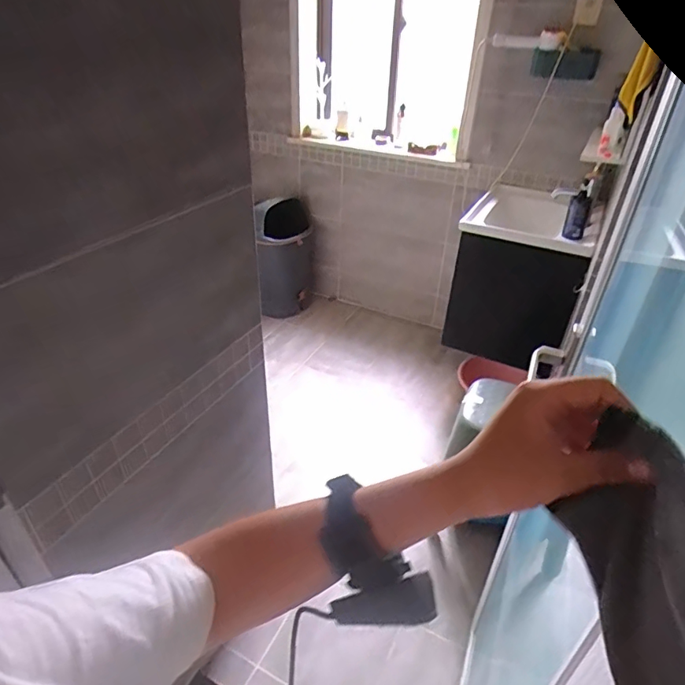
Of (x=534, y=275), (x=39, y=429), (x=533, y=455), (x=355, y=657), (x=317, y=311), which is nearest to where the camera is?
(x=533, y=455)

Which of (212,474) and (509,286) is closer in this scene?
(212,474)

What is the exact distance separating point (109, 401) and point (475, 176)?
75.04 inches

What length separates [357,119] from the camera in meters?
2.170

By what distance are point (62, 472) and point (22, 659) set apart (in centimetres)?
55.2

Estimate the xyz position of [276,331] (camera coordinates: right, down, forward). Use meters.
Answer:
(-0.343, -0.060, 2.540)

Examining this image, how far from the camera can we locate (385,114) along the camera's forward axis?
216.0cm

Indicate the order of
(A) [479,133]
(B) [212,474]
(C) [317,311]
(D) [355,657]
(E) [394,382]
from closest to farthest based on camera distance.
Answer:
(B) [212,474] → (D) [355,657] → (A) [479,133] → (E) [394,382] → (C) [317,311]

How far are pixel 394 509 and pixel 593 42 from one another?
2047 mm

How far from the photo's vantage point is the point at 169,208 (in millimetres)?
714

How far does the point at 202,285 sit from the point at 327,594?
662 mm

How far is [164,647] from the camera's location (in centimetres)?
27.6

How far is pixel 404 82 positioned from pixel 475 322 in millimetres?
1015

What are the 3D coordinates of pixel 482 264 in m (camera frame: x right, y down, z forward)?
(0.507, -0.281, 1.766)

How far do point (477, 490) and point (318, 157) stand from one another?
2.205 meters

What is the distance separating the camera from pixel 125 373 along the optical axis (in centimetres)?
75.2

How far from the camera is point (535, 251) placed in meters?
1.695

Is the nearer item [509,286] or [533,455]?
[533,455]

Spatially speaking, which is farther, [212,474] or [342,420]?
[342,420]

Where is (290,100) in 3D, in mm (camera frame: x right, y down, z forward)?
(-226, -1063, 2138)

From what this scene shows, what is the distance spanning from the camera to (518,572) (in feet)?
4.336

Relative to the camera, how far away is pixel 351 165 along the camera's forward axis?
230.9cm

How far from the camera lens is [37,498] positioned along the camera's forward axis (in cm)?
66.8
